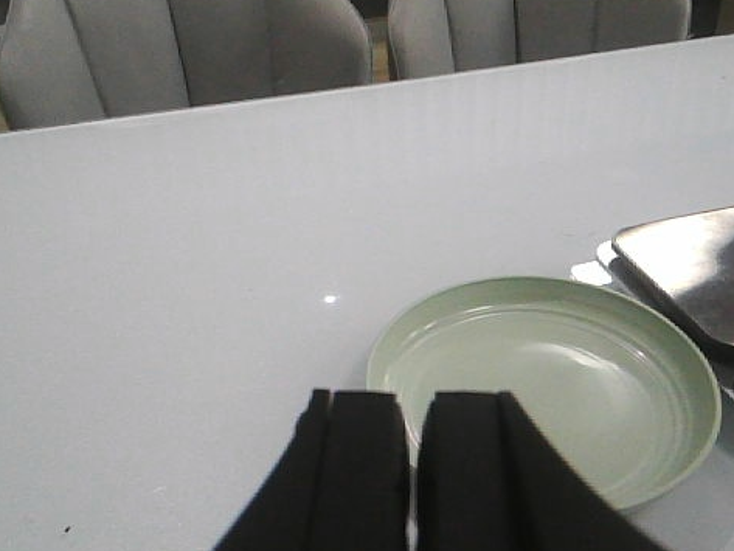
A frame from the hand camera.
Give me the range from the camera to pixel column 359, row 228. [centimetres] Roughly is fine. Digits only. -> 64
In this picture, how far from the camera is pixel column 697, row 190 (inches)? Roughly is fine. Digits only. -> 26
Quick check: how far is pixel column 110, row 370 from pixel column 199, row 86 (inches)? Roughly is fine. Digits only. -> 30
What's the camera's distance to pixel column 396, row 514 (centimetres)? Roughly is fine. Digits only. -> 9
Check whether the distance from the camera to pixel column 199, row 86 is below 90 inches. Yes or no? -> Yes.
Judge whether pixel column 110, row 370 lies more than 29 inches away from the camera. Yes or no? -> No.
